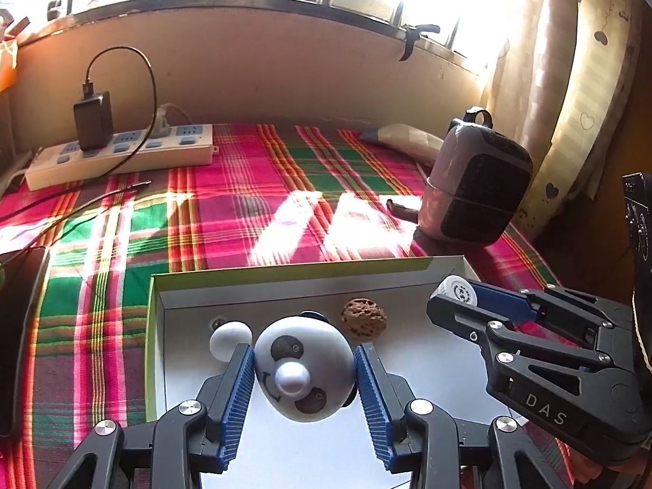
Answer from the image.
Accounting for perspective, the smaller of the round white panda-face toy and the brown wrinkled walnut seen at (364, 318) is the brown wrinkled walnut.
Pushing the round white panda-face toy to the brown wrinkled walnut moves it, in depth from the camera, farther
In the photo, the brown wrinkled walnut appears, relative to the white ball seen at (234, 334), more to the right.
